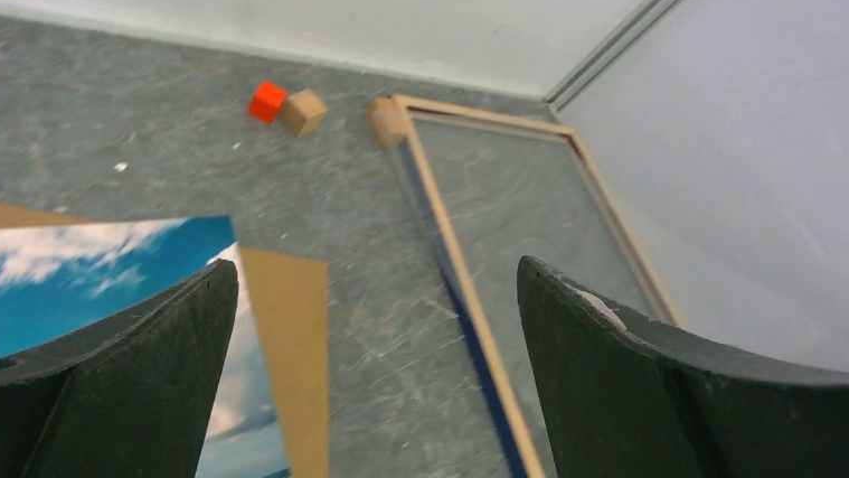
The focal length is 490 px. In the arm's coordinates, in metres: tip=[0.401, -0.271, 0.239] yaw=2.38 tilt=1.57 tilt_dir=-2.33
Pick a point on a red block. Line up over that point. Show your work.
Red block: pixel (267, 102)
Going straight down, the gripper lands at: (216, 440)
Error right in the image: about -0.018 m (measured parallel to the ground, though from here the point appears right of the landing spot)
Error up in the image: about 0.284 m
Image right, in the arm's axes = (cos(yaw), sin(yaw)) = (cos(2.38), sin(2.38)) = (-0.724, 0.690)
Image up, in the arm's axes = (-sin(yaw), cos(yaw)) = (-0.690, -0.724)
Move = error right * image right + error up * image up = -0.018 * (-0.724, 0.690) + 0.284 * (-0.690, -0.724) = (-0.183, -0.218) m
Target = tip + move = (0.401, -0.271) + (-0.183, -0.218) = (0.218, -0.489) m
Distance to move = sqrt((-0.183)^2 + (-0.218)^2) = 0.285 m
Lined up already (within 0.02 m)? 0.285 >= 0.02, so no
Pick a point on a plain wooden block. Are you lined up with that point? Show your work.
Plain wooden block: pixel (303, 109)
Going straight down, the gripper lands at: (216, 440)
Error right in the image: about 0.015 m
Error up in the image: about 0.287 m
Image right, in the arm's axes = (cos(yaw), sin(yaw)) = (cos(2.38), sin(2.38)) = (-0.724, 0.690)
Image up, in the arm's axes = (-sin(yaw), cos(yaw)) = (-0.690, -0.724)
Move = error right * image right + error up * image up = 0.015 * (-0.724, 0.690) + 0.287 * (-0.690, -0.724) = (-0.209, -0.197) m
Target = tip + move = (0.401, -0.271) + (-0.209, -0.197) = (0.192, -0.468) m
Distance to move = sqrt((-0.209)^2 + (-0.197)^2) = 0.287 m
Lined up (within 0.02 m)? 0.287 >= 0.02, so no
